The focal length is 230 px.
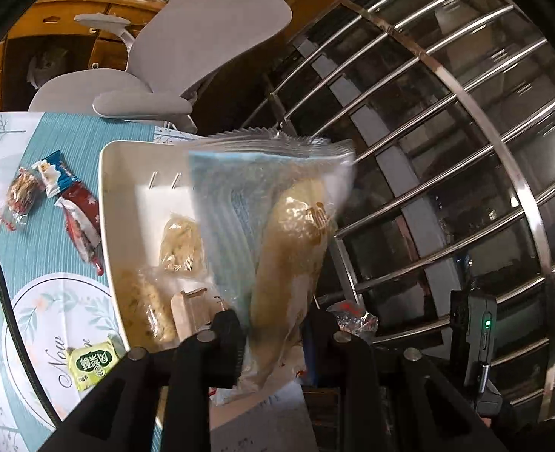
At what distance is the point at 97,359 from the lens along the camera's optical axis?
0.541ft

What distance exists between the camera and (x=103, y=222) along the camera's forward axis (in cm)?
17.6

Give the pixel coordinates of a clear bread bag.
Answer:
[274, 212]

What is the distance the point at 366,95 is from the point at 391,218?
28.4 cm

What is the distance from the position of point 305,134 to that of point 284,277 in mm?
557

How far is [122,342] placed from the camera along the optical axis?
20.4cm

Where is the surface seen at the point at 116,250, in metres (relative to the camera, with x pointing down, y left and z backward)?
(0.030, 0.205, -0.243)

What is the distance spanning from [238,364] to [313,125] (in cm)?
58.5

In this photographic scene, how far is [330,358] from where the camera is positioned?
0.225 ft

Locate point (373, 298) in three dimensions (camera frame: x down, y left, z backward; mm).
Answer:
(149, -202, -440)

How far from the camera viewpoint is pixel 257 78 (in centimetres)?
66.2

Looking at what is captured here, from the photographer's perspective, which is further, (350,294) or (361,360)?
(350,294)

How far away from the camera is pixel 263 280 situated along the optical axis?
0.086 meters

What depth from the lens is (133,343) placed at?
177mm

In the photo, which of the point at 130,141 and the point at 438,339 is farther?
the point at 438,339

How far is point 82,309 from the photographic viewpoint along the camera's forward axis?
0.612 feet

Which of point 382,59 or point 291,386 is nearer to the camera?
point 291,386

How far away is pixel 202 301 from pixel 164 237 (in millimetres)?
103
